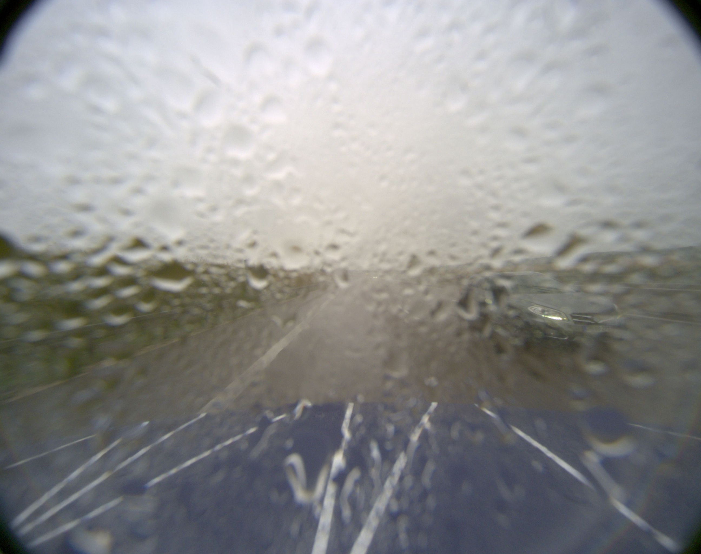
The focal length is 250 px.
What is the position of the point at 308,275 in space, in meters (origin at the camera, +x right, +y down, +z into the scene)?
(-9.15, -0.83, 51.99)

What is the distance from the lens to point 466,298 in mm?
8054

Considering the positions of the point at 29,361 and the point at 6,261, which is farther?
the point at 6,261

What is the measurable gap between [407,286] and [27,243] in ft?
71.7

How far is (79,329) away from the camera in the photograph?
7.46 meters

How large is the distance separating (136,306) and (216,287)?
7.31 meters

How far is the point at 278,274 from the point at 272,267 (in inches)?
197

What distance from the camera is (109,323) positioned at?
8.50m

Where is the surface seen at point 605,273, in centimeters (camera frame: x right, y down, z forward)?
(3213, -77, 3123)

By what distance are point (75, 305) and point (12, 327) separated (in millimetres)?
1895

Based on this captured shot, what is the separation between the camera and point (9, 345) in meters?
5.88

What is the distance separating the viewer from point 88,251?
1189 centimetres

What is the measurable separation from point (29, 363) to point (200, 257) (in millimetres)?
19727

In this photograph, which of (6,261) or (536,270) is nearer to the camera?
(6,261)

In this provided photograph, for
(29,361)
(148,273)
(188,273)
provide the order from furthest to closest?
(188,273) > (148,273) > (29,361)

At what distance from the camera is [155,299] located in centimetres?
1131

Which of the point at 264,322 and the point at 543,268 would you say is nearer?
the point at 264,322

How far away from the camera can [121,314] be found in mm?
8984

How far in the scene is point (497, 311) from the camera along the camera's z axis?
7464mm

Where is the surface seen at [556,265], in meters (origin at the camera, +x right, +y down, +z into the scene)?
(33.92, -2.31, 40.69)

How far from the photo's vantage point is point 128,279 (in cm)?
1161

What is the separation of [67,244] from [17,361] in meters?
10.6

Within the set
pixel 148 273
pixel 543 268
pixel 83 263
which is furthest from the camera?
pixel 543 268
